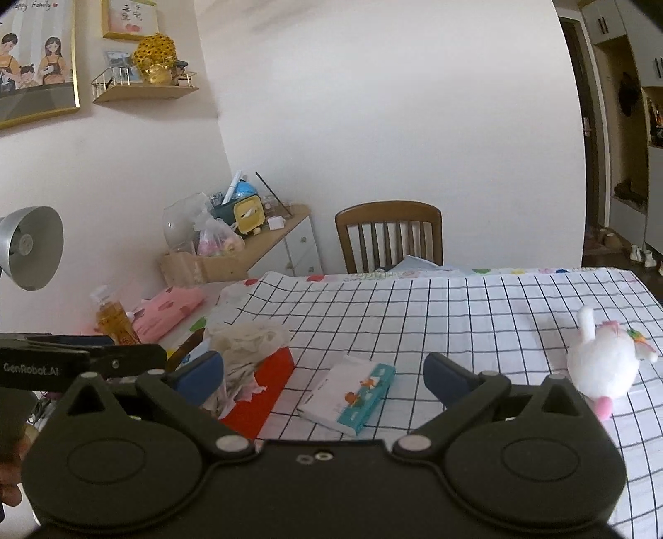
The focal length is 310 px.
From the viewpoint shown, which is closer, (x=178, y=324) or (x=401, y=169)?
(x=178, y=324)

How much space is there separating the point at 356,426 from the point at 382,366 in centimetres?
10.3

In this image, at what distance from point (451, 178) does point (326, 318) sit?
89.1 cm

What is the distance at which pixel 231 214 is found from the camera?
1088 mm

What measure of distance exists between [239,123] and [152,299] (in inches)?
35.14

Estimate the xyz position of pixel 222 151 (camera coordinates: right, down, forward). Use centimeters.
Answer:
(-48.2, -61.4, 129.5)

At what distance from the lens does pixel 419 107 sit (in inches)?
40.41

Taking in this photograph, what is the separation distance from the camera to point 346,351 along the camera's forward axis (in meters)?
0.480

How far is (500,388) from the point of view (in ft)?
0.237

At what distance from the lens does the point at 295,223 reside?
1202mm

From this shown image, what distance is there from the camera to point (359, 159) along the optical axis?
3.927ft

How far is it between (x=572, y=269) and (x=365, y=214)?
0.841 m

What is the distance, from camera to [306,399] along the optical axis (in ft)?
1.219

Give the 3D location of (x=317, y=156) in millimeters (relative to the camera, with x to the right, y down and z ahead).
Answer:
(-34, -536, 1238)

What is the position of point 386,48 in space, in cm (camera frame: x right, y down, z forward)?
(24.2, -92.6, 94.2)

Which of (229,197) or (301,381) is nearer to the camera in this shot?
(301,381)

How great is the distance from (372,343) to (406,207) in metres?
0.778

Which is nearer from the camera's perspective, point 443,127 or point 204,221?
point 204,221

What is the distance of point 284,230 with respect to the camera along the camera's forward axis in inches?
44.53

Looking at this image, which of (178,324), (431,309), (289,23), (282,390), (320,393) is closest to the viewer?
(320,393)

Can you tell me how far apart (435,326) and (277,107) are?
1.149m

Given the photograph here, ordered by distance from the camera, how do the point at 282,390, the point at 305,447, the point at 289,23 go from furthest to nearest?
the point at 289,23, the point at 282,390, the point at 305,447

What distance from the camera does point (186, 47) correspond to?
0.990 m
